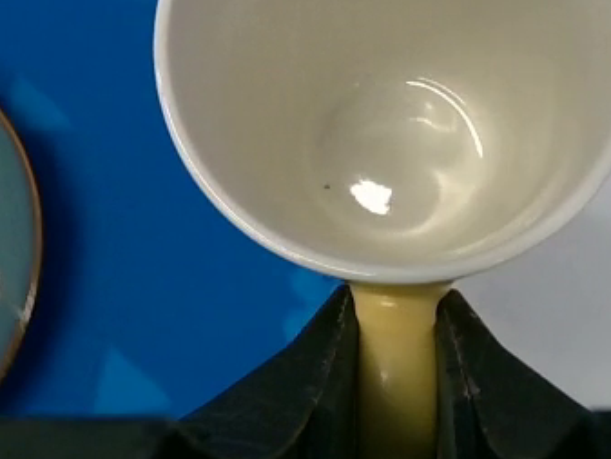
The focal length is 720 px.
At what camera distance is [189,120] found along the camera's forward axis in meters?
0.118

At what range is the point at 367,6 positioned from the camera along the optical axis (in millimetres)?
145

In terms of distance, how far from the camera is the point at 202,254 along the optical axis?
13.53 inches

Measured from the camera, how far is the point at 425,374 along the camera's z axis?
121 millimetres

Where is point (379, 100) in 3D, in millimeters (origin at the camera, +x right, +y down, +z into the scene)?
(17, -29, 160)

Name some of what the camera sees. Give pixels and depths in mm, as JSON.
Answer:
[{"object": "cream mug", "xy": [403, 40], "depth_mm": 152}]

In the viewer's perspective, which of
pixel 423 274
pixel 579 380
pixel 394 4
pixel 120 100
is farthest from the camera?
pixel 120 100

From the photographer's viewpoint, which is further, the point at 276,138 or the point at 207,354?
the point at 207,354

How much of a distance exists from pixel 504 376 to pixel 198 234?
26.6 centimetres

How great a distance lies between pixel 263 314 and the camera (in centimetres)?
33.7

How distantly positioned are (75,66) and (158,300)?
12.5 cm

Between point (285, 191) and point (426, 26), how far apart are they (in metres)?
0.046

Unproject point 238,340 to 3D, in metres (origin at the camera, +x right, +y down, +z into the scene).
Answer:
(-0.030, 0.050, 0.335)

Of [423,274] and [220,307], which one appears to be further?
[220,307]

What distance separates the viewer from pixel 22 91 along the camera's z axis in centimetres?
36.4

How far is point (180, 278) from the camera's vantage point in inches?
13.46

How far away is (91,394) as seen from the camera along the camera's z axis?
0.332m

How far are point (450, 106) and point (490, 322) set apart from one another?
0.198m
